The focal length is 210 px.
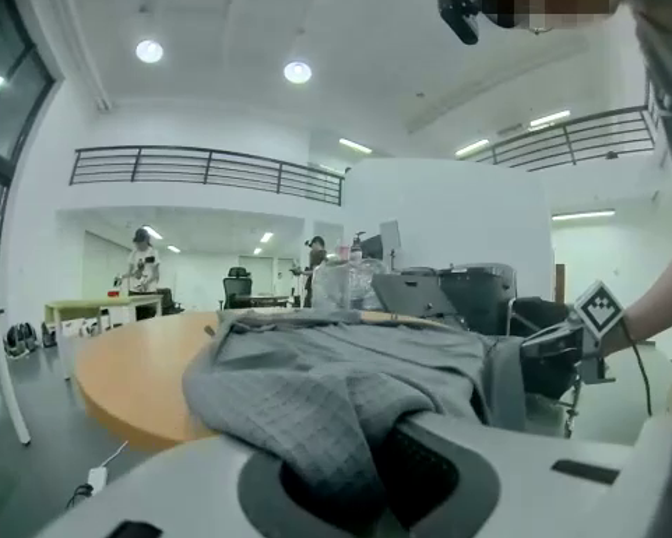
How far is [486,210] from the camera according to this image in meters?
2.025

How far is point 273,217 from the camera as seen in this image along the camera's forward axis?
447.1cm

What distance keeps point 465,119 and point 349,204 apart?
4657 mm

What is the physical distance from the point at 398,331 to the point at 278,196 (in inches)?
176.82

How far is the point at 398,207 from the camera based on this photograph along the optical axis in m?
3.332

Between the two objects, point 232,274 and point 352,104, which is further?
point 352,104

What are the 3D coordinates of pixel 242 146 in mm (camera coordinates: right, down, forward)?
(-2091, -2755, 4318)

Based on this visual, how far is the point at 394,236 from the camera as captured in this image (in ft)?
9.243

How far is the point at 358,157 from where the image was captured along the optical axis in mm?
6835

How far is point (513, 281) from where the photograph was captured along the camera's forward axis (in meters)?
1.269

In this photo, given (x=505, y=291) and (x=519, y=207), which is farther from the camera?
(x=519, y=207)

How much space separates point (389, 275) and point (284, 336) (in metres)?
0.889

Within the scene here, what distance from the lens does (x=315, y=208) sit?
4744mm

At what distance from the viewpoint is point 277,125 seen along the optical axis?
15.328ft

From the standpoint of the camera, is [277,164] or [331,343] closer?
[331,343]

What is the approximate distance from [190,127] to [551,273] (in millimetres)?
6416

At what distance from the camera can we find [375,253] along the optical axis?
3250 millimetres

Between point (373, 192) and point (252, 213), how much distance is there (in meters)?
2.453

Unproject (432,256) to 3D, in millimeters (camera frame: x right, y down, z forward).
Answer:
(1286, -190, 2673)

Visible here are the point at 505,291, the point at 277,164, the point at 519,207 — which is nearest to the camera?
the point at 505,291

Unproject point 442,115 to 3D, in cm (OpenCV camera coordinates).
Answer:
(290.8, -455.1, 506.8)

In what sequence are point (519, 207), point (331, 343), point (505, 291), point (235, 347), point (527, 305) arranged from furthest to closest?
point (519, 207)
point (505, 291)
point (527, 305)
point (331, 343)
point (235, 347)

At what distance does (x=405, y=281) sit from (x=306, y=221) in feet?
12.349
